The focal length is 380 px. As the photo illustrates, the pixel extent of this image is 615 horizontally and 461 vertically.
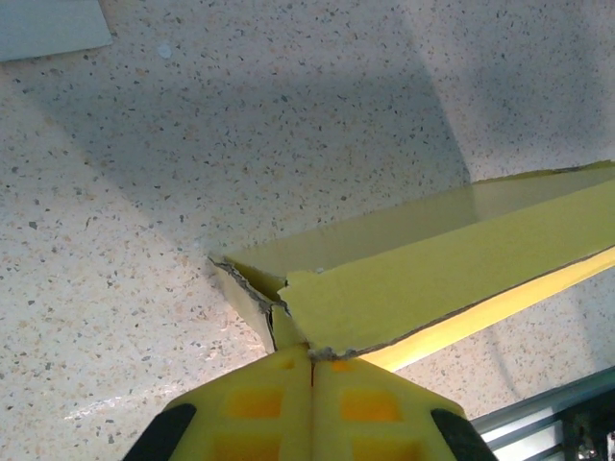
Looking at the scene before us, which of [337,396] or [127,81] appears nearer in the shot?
[337,396]

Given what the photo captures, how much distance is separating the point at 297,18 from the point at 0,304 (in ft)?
0.761

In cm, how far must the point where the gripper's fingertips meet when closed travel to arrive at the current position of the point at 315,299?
1.7

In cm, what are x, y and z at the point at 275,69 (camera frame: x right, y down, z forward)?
(-2.0, -9.9, 23.1)

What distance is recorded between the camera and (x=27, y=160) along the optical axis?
7.41 inches

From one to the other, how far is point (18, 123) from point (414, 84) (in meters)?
0.242

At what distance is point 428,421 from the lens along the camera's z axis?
0.058m

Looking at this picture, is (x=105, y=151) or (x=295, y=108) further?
(x=295, y=108)

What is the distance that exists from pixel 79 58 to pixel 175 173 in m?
0.075

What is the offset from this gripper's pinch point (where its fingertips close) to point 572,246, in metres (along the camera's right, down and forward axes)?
(0.087, -0.029, 0.030)

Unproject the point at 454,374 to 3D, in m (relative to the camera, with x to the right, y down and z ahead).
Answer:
(0.115, 0.113, 0.291)

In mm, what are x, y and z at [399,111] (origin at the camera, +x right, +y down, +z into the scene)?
(65, -83, 264)

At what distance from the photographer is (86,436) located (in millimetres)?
203

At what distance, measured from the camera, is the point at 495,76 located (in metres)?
0.293

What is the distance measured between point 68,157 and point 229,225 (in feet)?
0.299

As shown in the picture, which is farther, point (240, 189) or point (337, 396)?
point (240, 189)

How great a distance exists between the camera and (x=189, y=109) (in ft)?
0.704

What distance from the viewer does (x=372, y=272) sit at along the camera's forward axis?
0.104 m

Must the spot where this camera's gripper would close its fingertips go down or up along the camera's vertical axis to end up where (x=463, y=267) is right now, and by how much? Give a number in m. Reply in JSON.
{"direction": "up", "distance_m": 0.023}

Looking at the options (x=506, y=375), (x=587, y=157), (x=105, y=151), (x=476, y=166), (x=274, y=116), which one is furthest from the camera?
(x=587, y=157)

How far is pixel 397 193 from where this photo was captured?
26.6 cm

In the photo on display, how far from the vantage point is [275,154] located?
23.4 centimetres

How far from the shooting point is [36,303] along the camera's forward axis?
0.630 feet

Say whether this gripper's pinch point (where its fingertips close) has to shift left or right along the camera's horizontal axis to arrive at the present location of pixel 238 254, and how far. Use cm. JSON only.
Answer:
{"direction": "left", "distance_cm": 4.1}

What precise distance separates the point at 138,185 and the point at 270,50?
0.374ft

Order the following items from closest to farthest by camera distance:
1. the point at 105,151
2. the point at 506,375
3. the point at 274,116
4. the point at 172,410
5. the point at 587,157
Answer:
1. the point at 172,410
2. the point at 105,151
3. the point at 274,116
4. the point at 506,375
5. the point at 587,157

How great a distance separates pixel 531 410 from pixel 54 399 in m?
0.361
